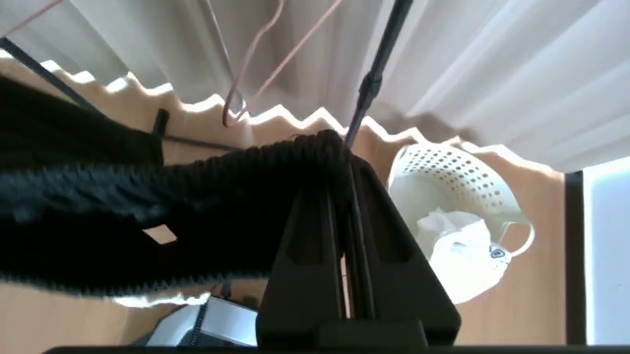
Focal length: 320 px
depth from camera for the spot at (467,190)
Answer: 119.1 centimetres
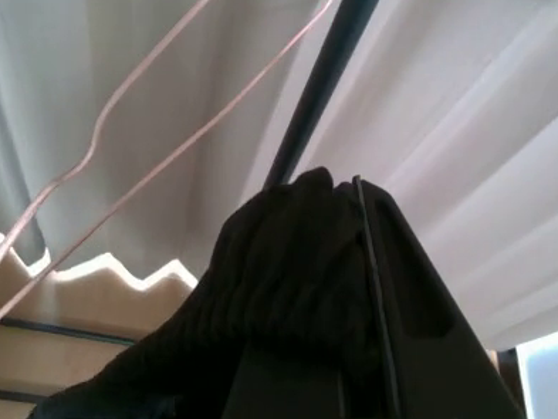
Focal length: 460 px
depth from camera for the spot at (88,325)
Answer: 122.8 centimetres
